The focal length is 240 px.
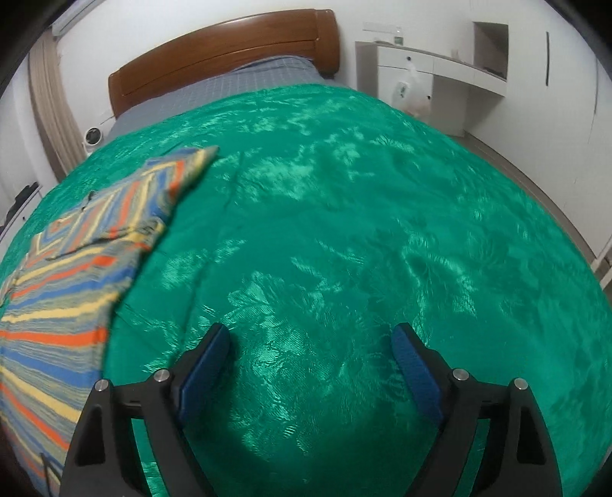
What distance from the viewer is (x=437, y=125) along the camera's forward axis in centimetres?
165.2

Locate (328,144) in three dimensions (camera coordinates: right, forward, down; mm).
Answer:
(28, 277, -150)

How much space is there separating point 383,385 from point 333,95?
62.6 centimetres

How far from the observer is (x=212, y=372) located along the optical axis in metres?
0.087

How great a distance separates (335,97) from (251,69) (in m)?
1.076

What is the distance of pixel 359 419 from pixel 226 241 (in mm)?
149

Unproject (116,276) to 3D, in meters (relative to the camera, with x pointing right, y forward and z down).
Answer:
(-0.155, 0.145, 0.013)

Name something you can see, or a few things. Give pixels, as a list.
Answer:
- sweater [69, 275]

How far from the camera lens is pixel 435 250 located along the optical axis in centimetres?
14.9

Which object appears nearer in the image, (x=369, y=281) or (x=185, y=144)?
(x=369, y=281)

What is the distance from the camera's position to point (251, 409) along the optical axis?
0.096 meters

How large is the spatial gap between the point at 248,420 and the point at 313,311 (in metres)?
0.069

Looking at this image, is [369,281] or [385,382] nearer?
[385,382]

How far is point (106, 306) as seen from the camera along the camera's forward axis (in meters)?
0.125

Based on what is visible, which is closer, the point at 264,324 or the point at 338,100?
the point at 264,324

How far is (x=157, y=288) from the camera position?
0.145 meters

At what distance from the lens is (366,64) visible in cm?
115.3

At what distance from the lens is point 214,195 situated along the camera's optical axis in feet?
0.732
